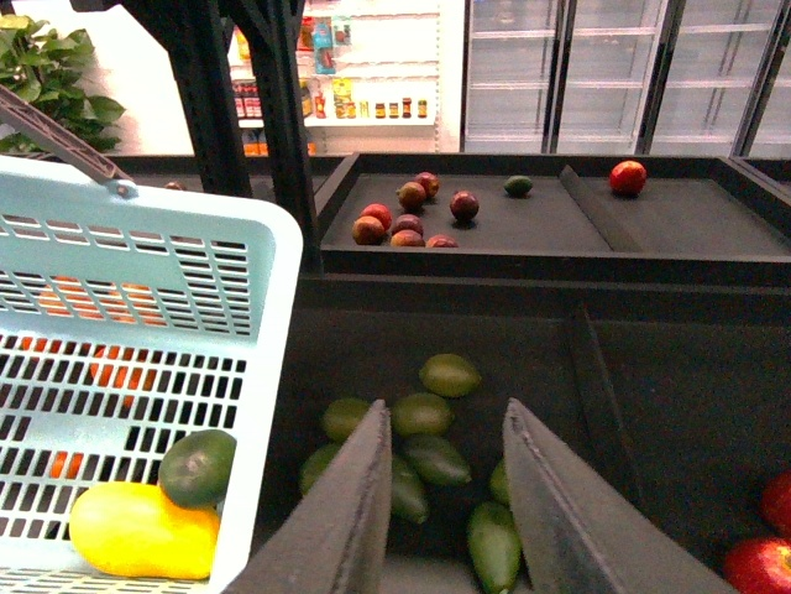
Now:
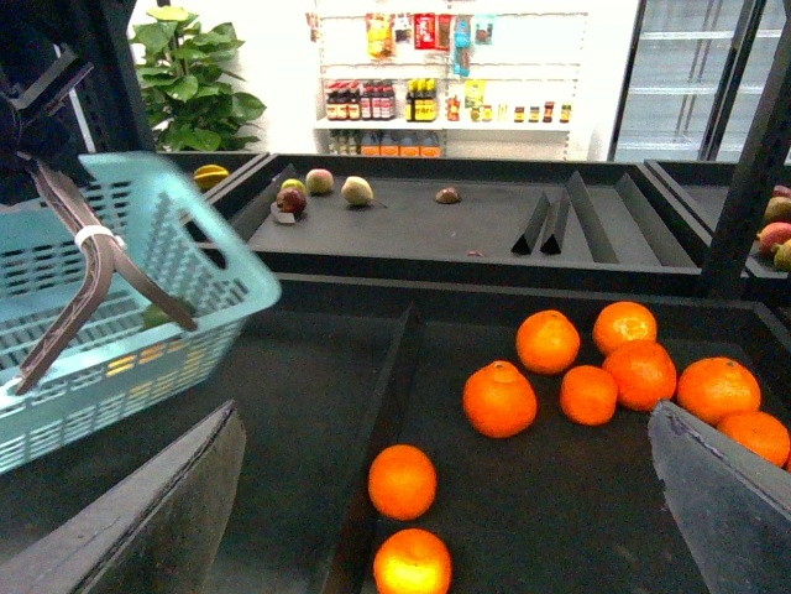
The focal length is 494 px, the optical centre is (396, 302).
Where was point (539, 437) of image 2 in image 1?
hidden
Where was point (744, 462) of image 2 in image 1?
on the gripper
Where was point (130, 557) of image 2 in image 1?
on the gripper
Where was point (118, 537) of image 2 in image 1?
on the gripper
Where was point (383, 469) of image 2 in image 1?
hidden
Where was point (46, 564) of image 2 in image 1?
on the gripper
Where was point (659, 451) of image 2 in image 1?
on the gripper
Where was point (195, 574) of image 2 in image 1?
on the gripper
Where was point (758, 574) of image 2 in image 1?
on the gripper
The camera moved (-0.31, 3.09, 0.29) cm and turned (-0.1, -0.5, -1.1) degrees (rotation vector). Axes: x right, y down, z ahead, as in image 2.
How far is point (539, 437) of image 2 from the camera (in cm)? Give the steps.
Same point in image 1: hidden, so can't triangulate
Estimated depth ≈ 65.4 cm
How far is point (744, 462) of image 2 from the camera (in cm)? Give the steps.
Same point in image 1: it moves with the camera, so can't triangulate
Estimated depth ≈ 7.8 cm
